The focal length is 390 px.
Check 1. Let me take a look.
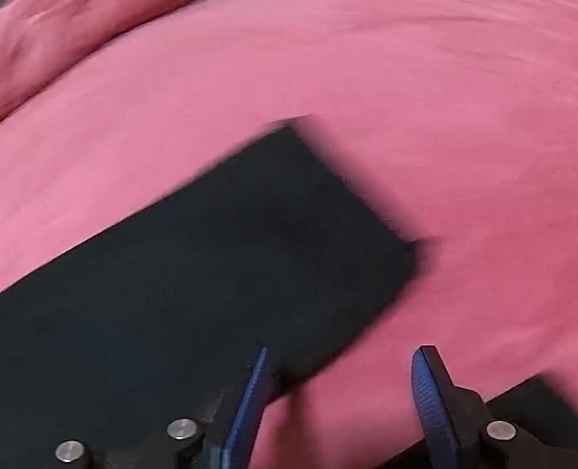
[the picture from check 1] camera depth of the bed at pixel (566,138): 20.0 centimetres
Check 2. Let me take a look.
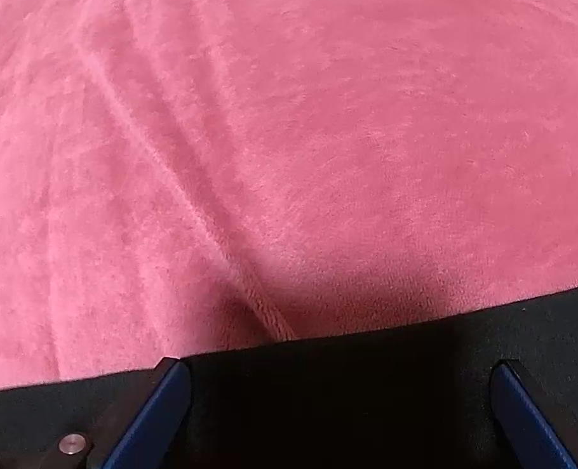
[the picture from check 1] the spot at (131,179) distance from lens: 29.6 centimetres
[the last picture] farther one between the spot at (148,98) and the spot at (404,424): the spot at (148,98)
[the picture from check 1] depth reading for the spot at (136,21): 80.8 centimetres
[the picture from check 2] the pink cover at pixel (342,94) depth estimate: 16.2 centimetres
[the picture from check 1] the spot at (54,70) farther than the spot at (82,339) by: 56.4 centimetres
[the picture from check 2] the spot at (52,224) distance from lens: 15.6 centimetres
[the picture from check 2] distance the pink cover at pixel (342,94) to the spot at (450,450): 14.5 centimetres
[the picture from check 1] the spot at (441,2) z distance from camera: 39.6 centimetres
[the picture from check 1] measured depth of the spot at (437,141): 22.5 centimetres
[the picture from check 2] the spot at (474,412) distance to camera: 10.2 centimetres
